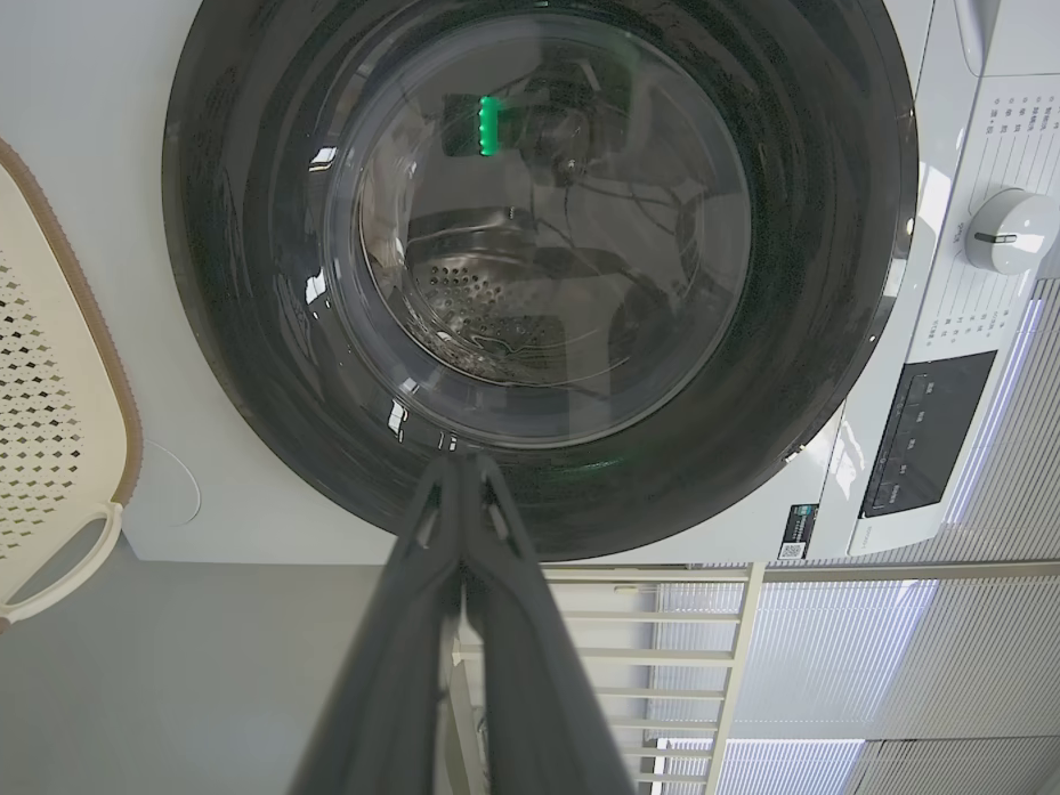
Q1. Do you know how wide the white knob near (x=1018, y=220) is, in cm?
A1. ~5.0 centimeters

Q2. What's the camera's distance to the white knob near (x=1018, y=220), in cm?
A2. ~30.7 centimeters

